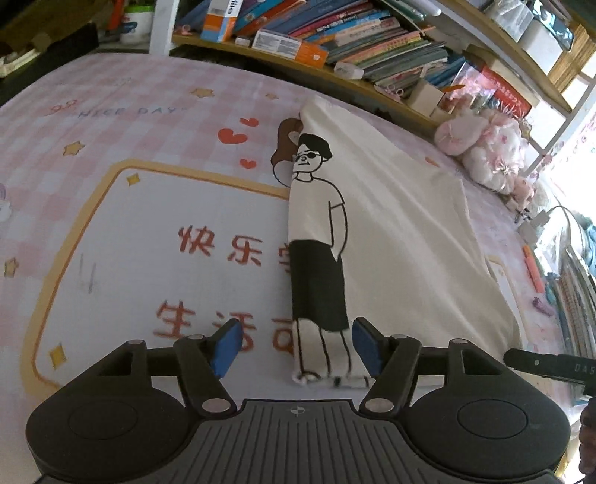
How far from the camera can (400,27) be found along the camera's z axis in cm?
40.9

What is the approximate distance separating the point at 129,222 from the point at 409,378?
0.647 feet

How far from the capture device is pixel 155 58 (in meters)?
0.37

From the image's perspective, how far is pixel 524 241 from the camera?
45.0 cm

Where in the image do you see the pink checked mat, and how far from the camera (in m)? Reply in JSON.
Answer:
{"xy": [112, 123], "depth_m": 0.232}

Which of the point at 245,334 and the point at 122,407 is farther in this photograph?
the point at 245,334

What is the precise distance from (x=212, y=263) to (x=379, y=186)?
0.18 meters

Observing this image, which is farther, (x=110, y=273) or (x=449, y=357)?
(x=110, y=273)

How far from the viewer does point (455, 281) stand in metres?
0.23

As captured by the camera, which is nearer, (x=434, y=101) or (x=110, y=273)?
(x=110, y=273)

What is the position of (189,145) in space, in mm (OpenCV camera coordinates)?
(-109, -110, 247)

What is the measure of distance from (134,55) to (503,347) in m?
0.72

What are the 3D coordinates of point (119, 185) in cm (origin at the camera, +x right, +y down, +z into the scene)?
(-14.9, -5.8, 19.0)

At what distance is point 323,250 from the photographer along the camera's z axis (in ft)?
0.67

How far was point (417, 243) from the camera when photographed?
0.24m

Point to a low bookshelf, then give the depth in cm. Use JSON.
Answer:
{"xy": [335, 41], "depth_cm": 45.1}

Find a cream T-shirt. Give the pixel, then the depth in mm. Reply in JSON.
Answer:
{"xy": [402, 238], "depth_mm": 234}

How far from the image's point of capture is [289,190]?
0.25 m

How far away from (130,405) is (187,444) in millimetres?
20

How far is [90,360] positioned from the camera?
0.378ft
